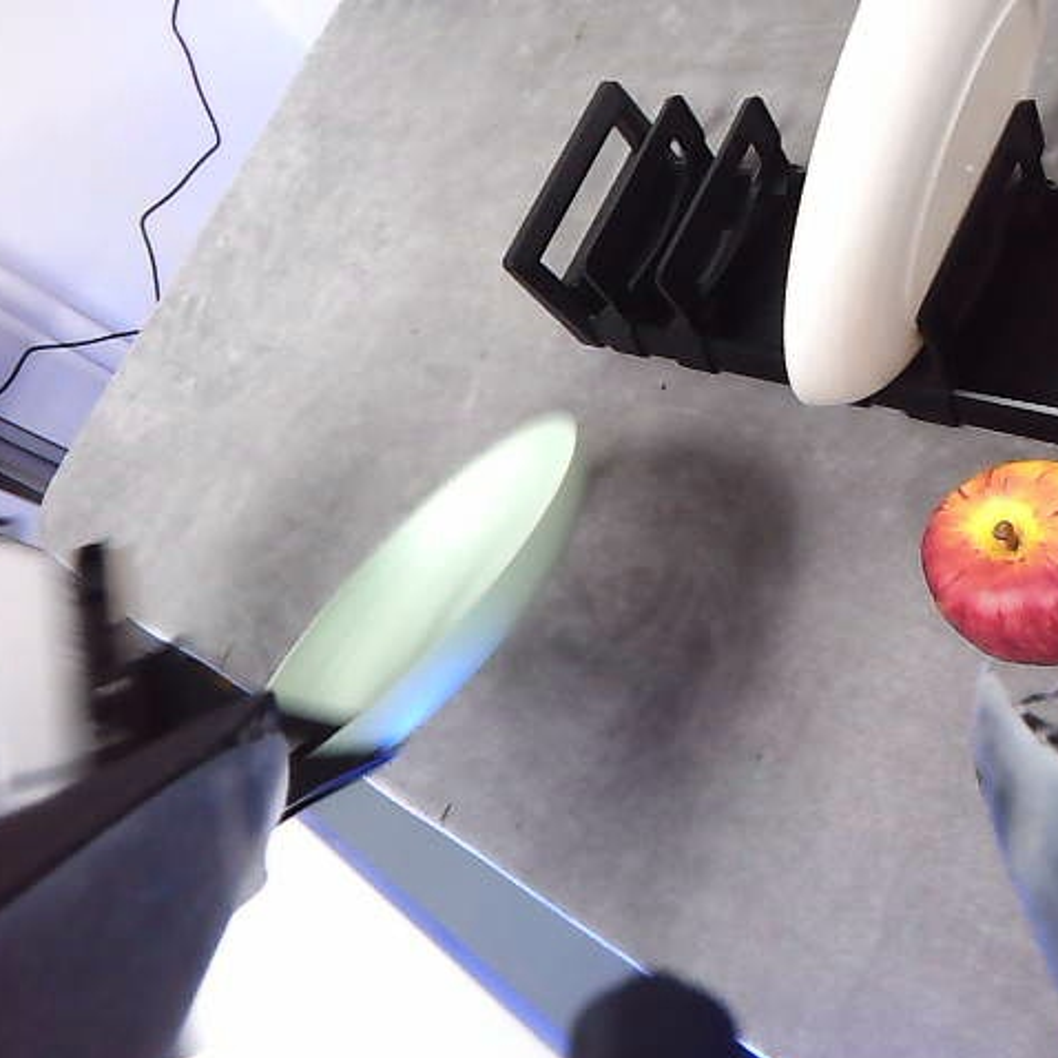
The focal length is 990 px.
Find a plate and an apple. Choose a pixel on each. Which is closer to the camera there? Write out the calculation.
Plate: at (434, 583), depth ≈ 46.0 cm
Apple: at (1032, 558), depth ≈ 33.9 cm
Compare the depths: 33.9 < 46.0
Closer: apple
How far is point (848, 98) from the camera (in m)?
0.290
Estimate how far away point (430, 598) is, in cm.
45.5
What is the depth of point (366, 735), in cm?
32.3
